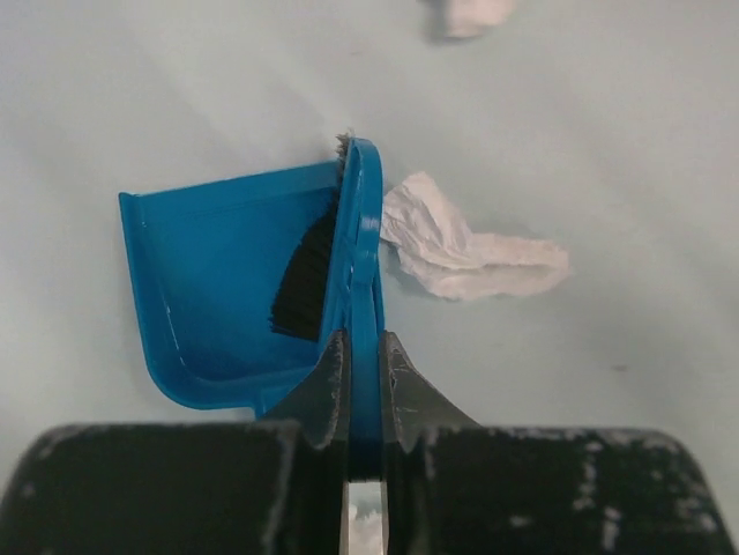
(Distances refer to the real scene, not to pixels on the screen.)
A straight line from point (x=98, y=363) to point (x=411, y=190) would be 18.0 cm long.
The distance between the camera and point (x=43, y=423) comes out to 22.8 cm.
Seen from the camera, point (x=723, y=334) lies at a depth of 23.8 cm.
